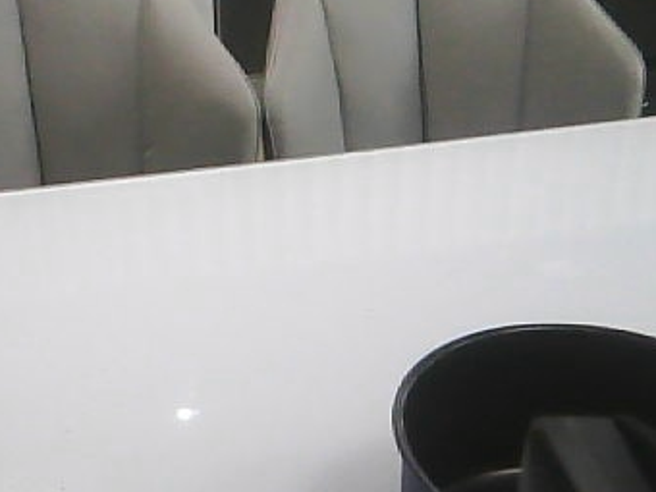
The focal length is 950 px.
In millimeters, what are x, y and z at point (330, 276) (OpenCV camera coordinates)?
(2, 23, 714)

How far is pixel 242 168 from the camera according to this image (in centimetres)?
90.4

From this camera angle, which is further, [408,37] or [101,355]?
[408,37]

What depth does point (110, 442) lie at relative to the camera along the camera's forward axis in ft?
1.740

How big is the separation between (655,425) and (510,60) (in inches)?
32.88

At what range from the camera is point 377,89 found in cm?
122.1

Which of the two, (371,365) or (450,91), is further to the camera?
(450,91)

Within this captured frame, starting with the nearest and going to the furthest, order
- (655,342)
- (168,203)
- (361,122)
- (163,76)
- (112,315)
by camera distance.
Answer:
(655,342)
(112,315)
(168,203)
(163,76)
(361,122)

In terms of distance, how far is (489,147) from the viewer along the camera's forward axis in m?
0.954

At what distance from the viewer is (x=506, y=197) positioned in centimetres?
84.7

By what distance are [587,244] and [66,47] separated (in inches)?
25.35

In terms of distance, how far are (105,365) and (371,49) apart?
2.353 ft

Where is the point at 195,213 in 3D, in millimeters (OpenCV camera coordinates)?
(-114, -28, 810)

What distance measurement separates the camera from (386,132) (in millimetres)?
1237

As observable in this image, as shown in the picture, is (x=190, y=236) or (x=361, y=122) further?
(x=361, y=122)

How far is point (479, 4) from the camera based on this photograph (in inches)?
48.62

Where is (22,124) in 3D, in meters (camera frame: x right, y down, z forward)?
(-0.361, -0.144, 1.097)

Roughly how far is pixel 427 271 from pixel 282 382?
185 millimetres

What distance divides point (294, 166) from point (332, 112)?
0.289 meters

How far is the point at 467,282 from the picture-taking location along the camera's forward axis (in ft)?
2.338

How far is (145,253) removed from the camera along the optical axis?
0.743 meters

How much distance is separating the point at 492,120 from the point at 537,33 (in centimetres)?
11.8

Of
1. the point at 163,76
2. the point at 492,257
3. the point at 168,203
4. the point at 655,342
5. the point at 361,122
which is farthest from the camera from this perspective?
the point at 361,122
